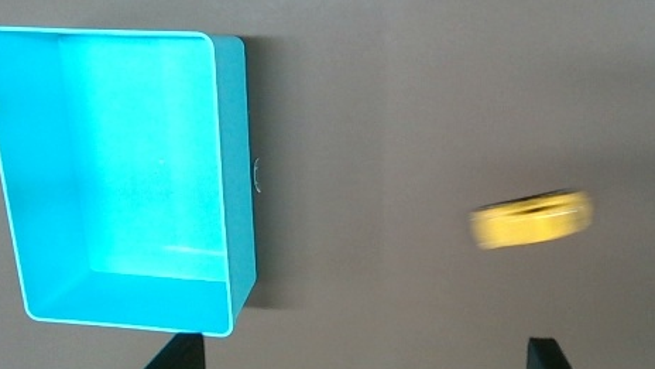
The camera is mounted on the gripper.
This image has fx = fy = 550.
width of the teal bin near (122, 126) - 258 mm
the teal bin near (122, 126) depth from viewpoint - 642 mm
